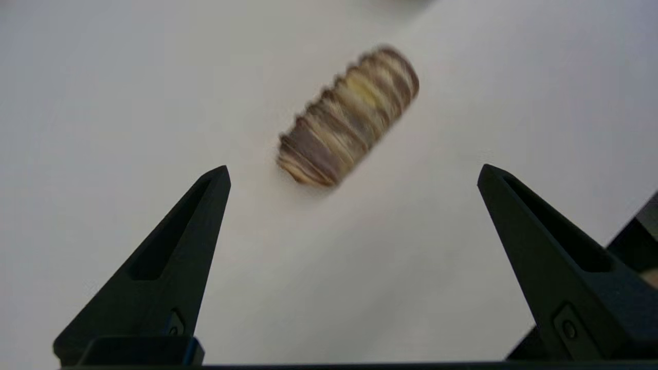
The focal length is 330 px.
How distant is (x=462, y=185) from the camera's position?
33.0cm

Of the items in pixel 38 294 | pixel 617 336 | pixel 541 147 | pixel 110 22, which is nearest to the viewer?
pixel 617 336

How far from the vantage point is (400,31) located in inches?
13.31

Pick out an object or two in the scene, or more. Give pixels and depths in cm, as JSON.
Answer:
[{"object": "long bread", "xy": [350, 116], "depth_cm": 27.7}]

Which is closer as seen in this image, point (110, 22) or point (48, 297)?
point (48, 297)

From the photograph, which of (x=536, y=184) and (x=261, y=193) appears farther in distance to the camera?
(x=536, y=184)

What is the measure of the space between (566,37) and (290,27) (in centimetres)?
29.8

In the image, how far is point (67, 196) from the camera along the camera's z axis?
11.41 inches

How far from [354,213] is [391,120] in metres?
0.09

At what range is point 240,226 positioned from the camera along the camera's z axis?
30.3 centimetres

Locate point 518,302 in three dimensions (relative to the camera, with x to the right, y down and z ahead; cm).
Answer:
(18.2, 11.1, 32.4)

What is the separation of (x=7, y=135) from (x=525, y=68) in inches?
19.69

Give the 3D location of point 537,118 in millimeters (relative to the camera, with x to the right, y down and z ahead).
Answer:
(214, -75, 345)

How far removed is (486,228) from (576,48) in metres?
0.23

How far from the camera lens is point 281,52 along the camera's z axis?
12.71 inches

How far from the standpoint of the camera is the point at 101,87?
302 millimetres

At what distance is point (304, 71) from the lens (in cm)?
32.3

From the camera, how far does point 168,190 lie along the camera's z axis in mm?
300
